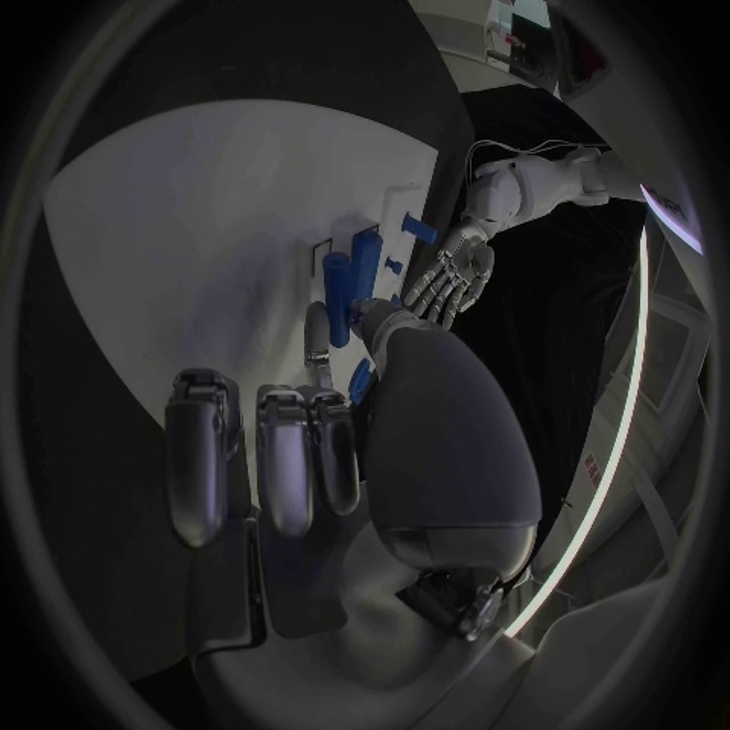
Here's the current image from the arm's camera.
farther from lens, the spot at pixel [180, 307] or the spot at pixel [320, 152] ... the spot at pixel [320, 152]
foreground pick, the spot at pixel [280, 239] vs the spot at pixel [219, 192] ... the spot at pixel [219, 192]
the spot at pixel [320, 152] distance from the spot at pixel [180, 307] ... 10 centimetres
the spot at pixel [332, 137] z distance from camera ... 9 centimetres
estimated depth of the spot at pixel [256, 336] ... 12 centimetres
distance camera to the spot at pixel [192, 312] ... 7 centimetres
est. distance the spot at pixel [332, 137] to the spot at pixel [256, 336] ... 11 centimetres
